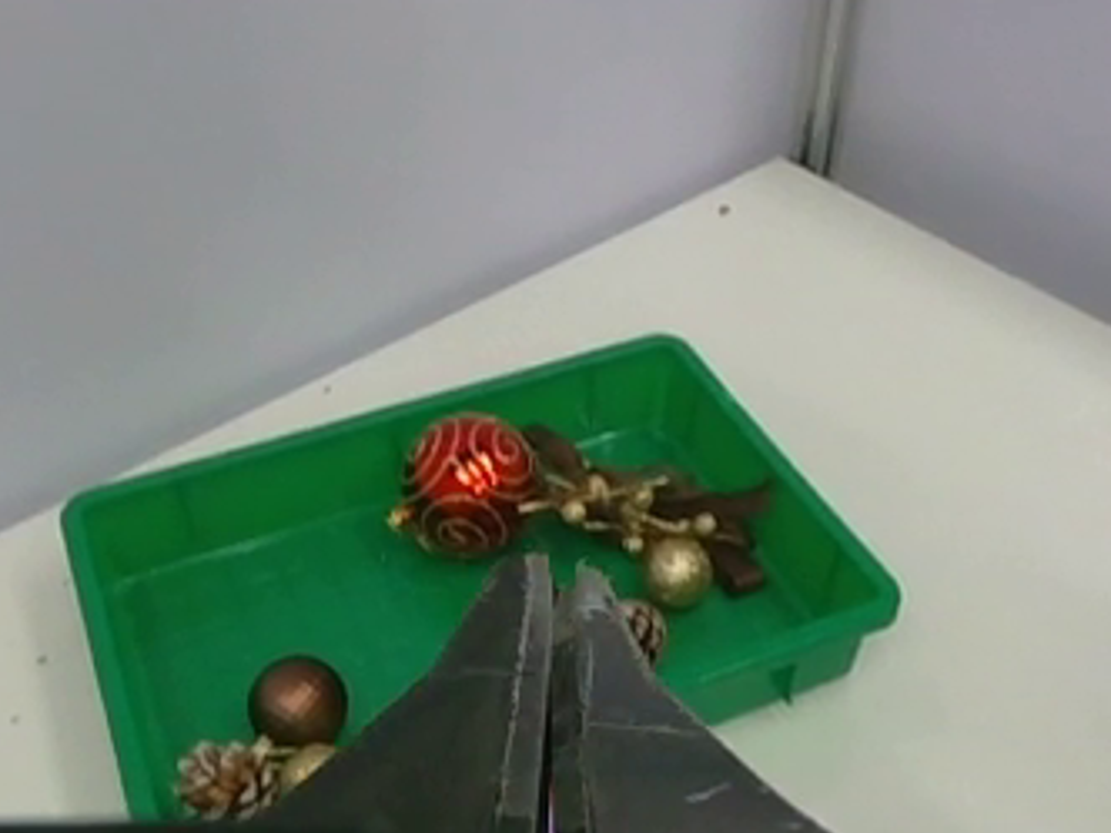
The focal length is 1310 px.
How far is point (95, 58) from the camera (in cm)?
66.7
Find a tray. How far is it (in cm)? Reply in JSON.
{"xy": [229, 563], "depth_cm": 73.3}
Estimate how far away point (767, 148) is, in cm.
108.7
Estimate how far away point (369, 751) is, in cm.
9.2
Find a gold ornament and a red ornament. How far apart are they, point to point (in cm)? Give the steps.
Gold ornament: at (674, 563), depth ≈ 69.5 cm
Red ornament: at (473, 466), depth ≈ 70.1 cm
Difference in the image plane ≈ 11.8 cm
Depth difference = 70.1 − 69.5 = 0.6 cm
Straight-line distance = √(difference in the image plane² + depth difference²) = √(11.8² + 0.6²) = 11.8 cm
